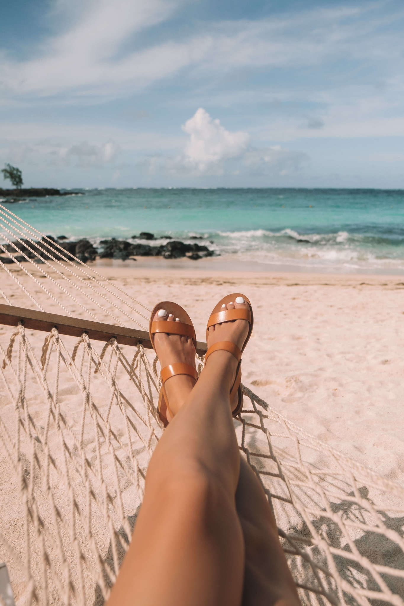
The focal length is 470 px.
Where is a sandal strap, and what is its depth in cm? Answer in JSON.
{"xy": [172, 328], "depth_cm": 93.9}
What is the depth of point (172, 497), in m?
0.482
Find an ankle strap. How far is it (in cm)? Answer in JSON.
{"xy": [225, 348], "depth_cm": 81.4}
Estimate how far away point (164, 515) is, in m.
0.475
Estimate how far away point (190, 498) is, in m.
0.477
